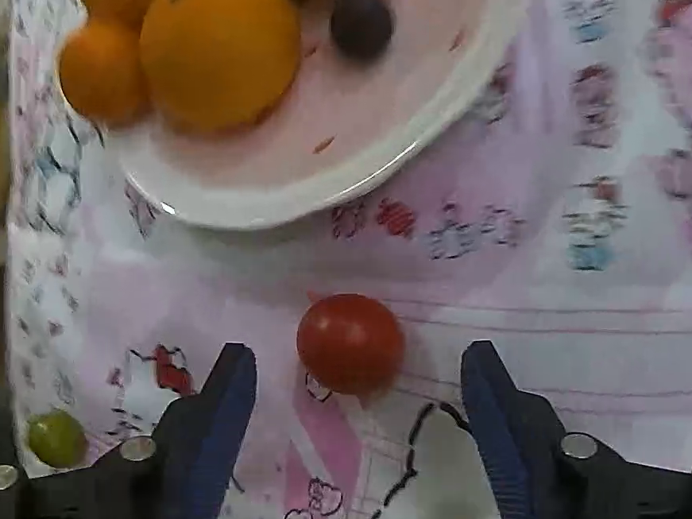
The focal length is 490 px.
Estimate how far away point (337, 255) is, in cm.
16.3
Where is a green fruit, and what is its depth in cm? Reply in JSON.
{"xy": [57, 438], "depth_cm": 18.5}
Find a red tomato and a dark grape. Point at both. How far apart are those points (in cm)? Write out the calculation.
Red tomato: at (349, 343), depth ≈ 13.8 cm
Dark grape: at (361, 22), depth ≈ 15.6 cm
Difference in the image plane ≈ 10.3 cm
Depth difference = 15.6 - 13.8 = 1.8 cm
Total distance = √(difference in the image plane² + depth difference²) = √(10.3² + 1.8²) = 10.5 cm
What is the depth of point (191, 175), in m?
0.177
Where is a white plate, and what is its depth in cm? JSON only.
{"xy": [458, 83], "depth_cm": 13.0}
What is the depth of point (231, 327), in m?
0.177
